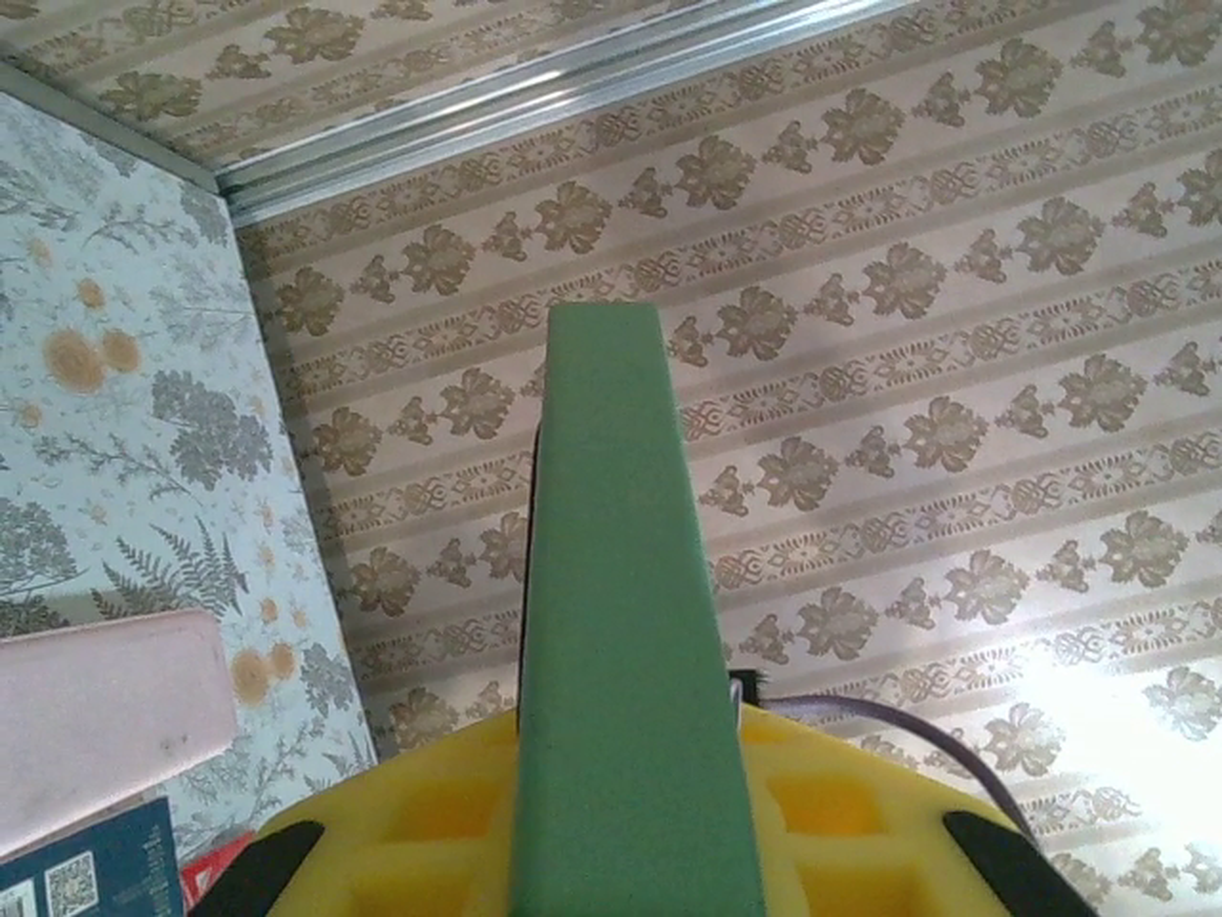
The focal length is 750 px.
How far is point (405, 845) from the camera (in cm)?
6.1
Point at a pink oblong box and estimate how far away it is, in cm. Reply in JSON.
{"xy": [117, 705], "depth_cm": 37.7}
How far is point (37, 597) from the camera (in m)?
0.38
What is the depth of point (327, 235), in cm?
71.8
